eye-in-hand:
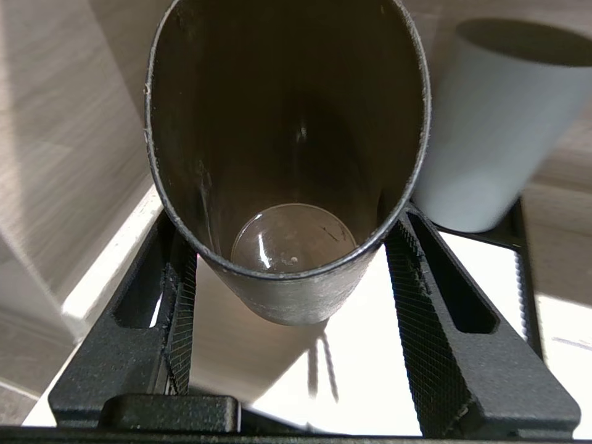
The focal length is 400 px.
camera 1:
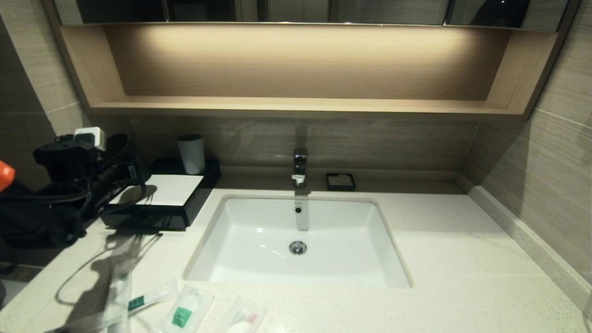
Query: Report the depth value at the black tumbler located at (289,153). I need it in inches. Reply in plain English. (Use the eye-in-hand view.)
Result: It's about 5.9 inches away.
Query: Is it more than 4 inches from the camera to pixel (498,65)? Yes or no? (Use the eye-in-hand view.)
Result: Yes.
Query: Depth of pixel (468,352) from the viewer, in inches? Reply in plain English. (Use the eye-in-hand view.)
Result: About 3.1 inches from the camera.
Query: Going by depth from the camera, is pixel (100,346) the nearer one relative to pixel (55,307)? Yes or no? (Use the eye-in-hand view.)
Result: Yes.
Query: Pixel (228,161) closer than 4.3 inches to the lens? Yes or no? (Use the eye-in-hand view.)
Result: No.
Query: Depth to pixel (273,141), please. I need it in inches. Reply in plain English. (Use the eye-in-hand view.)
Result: About 5.6 inches.
